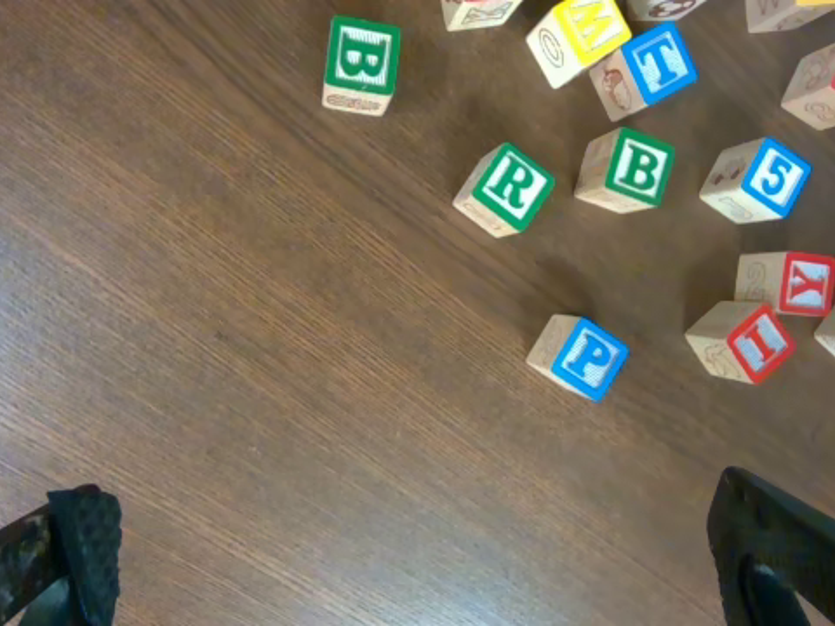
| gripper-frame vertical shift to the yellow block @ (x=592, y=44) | 7.0 cm up. |
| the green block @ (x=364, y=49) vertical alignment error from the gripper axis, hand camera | 6.8 cm up. |
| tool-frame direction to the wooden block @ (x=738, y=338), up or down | Down. |
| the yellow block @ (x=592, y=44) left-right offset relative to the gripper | 9.0 cm right. |
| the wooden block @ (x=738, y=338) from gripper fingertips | 25.0 cm. |
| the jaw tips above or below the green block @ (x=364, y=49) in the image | Below. |
